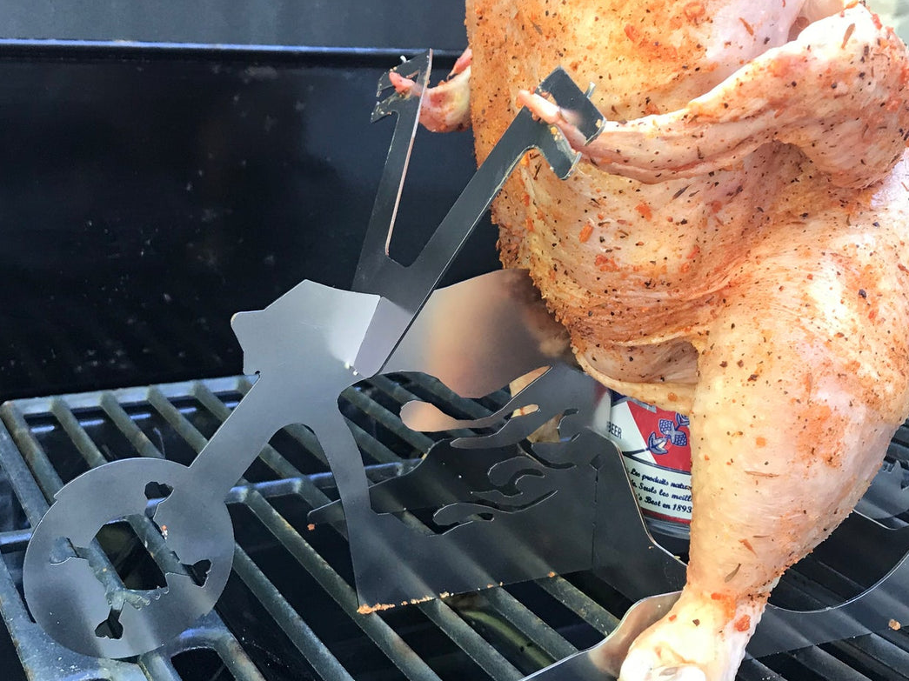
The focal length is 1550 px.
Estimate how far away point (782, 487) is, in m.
0.573
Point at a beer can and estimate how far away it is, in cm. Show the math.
Location: (655, 462)
Edge pixels: (634, 399), (681, 537)
Apparent span = sqrt((681 - 634)^2 + (537 - 399)^2) = 146 px
Real span: about 6.3 cm
Depth = focal length * real span / apparent span = 1550 * 6.3 / 146 = 66.9 cm
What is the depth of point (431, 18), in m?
0.875
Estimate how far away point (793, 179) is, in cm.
60.8
